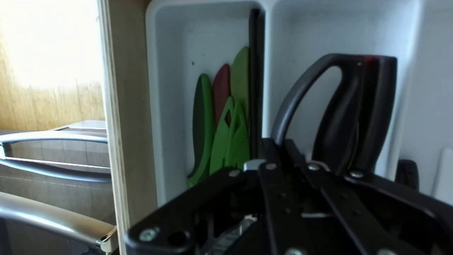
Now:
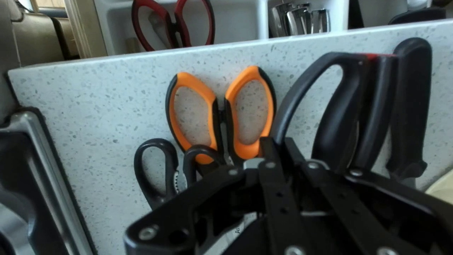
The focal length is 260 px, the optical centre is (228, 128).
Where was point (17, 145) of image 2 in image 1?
out of view
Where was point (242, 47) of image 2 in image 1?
out of view
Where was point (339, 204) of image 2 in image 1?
on the gripper
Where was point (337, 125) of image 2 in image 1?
moved
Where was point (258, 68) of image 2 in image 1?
out of view
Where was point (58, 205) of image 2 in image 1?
out of view
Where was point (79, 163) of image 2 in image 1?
out of view
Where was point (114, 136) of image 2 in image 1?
out of view
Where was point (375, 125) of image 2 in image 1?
moved
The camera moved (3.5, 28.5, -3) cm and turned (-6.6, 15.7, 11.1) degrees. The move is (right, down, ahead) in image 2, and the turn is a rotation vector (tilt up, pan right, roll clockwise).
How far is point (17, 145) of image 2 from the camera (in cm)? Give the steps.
Match in image 1: out of view, so can't triangulate
Depth by eye ≈ 19.8 cm
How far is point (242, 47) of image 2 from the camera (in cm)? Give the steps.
Match in image 1: out of view, so can't triangulate
Depth by eye ≈ 21.3 cm
